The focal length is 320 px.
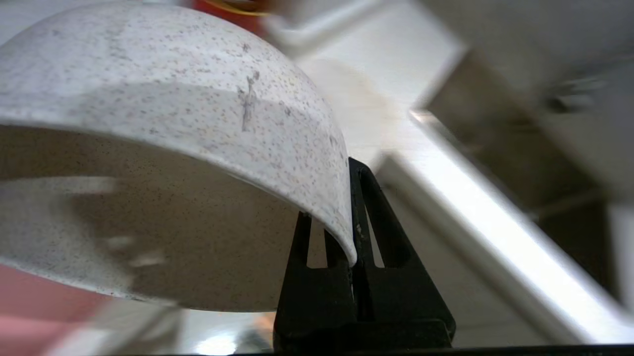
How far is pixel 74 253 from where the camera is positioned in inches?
5.87

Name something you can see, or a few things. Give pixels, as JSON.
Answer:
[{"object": "off-white speckled bowl", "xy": [173, 123]}, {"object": "pale countertop", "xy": [356, 113]}]
